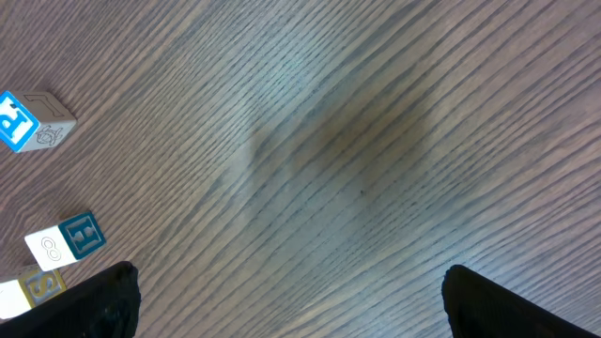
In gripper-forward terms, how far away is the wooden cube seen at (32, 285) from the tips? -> 0.106 metres.
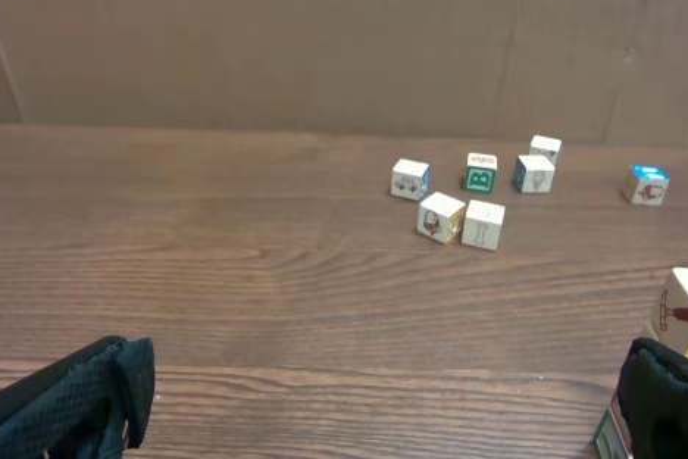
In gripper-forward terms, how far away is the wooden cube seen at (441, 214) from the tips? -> 0.285 metres.
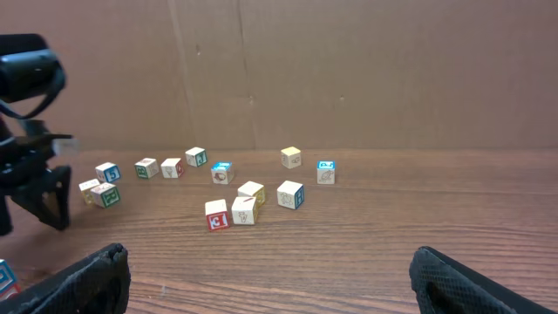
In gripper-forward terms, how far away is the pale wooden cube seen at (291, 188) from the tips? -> 0.302 metres.
